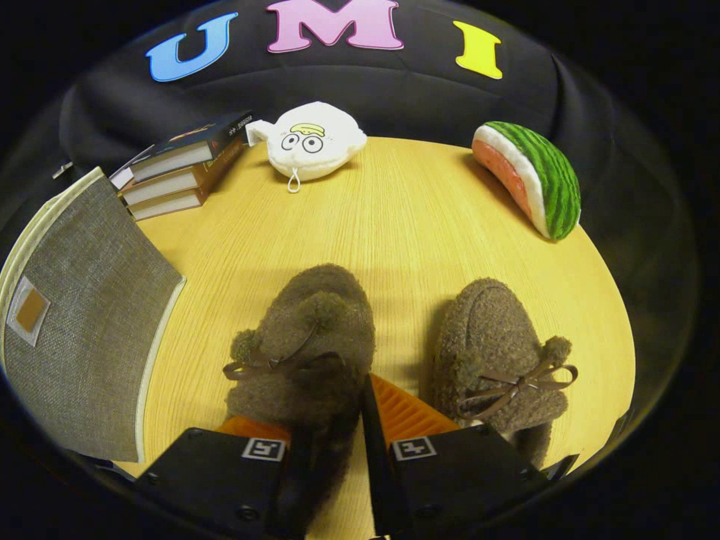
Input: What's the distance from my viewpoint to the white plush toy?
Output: 11.9 inches
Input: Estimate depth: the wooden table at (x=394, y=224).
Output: 11.4 inches
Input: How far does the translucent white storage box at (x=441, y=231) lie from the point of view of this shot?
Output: not in this picture
